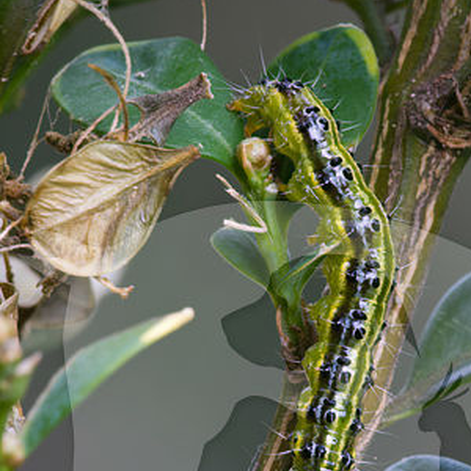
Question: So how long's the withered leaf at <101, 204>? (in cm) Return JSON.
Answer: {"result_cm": 1.2}

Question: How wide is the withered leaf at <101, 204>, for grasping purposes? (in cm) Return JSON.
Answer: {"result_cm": 0.7}

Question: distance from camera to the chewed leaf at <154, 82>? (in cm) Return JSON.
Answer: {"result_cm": 9.6}

